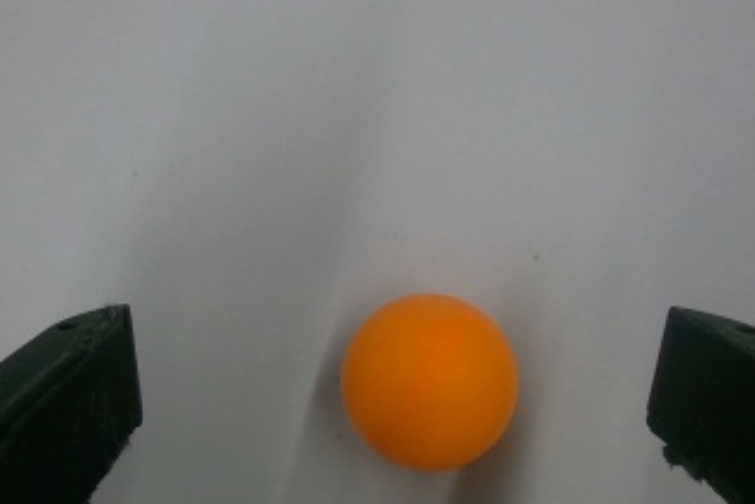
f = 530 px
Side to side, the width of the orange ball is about 4 cm.
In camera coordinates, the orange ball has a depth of 11 cm.
